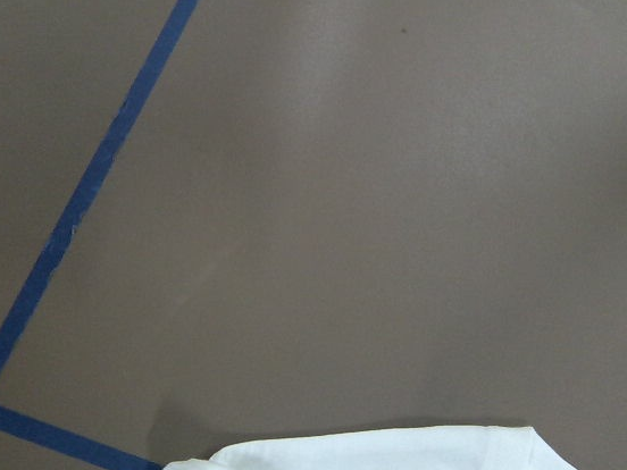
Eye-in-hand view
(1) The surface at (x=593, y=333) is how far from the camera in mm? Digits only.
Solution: 326
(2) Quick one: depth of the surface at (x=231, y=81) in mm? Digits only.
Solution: 293
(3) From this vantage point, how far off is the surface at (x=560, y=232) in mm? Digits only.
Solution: 332
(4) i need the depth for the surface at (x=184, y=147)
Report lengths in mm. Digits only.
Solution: 279
